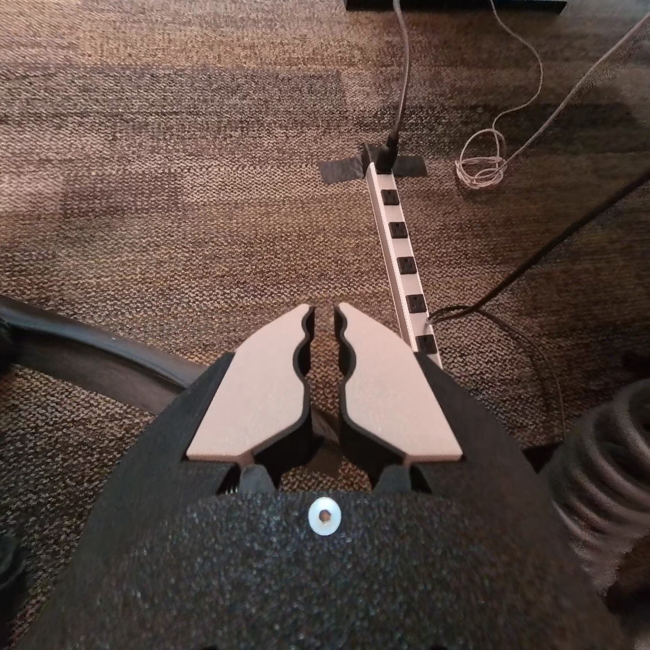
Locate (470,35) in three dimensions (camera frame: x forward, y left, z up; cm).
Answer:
(64.9, -34.6, 68.8)

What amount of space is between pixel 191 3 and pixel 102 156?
1.406 ft

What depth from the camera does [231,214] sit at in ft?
1.497

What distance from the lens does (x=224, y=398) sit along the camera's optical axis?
78mm

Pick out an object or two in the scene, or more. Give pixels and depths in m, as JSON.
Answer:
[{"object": "carpet", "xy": [176, 228], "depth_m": 0.439}, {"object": "coiled hose", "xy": [608, 492], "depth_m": 0.134}, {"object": "long white power strip", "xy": [397, 239], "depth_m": 0.437}, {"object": "black chair leg", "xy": [88, 355], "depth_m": 0.374}]

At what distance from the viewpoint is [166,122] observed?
49.3 cm

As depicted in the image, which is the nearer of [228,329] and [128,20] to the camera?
[228,329]

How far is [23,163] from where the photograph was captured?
0.443 m

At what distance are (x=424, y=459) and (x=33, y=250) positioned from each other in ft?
1.936

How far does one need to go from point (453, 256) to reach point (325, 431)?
36.5 centimetres

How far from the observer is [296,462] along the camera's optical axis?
0.252 feet

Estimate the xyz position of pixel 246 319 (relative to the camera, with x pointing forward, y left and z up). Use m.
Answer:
(0.411, 0.119, 0.008)

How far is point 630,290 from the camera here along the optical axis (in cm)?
49.6

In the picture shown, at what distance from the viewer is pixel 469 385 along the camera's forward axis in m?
0.418

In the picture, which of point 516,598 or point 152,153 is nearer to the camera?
point 516,598

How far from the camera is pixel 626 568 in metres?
0.363

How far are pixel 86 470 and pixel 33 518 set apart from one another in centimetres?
6.8

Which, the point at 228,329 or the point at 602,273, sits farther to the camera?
the point at 602,273
